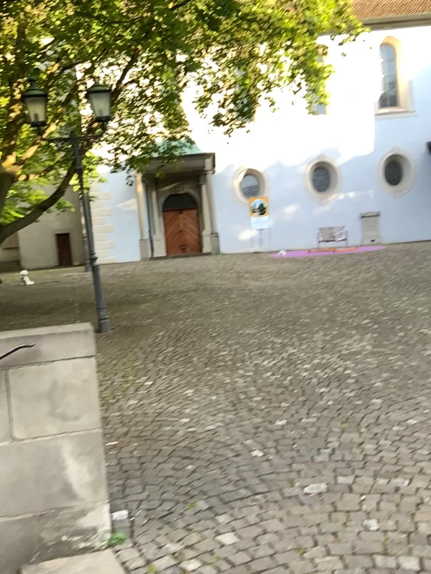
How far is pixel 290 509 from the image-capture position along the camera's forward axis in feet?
8.66

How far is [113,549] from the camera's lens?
242cm

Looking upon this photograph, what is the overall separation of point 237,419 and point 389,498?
152 centimetres

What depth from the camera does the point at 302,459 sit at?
3236 millimetres

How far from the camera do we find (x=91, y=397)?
252 cm

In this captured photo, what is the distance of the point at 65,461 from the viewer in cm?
247

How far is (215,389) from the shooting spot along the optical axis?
4885 mm

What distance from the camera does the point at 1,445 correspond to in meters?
2.42

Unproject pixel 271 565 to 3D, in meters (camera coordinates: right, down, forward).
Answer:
(0.21, 1.03, 2.19)

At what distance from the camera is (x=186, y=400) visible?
15.2 ft

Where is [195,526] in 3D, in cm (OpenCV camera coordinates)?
(-9, 103, 256)

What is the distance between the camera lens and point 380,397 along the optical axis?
14.0 feet

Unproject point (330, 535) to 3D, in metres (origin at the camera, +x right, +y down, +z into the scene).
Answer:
(0.46, 0.99, 2.38)
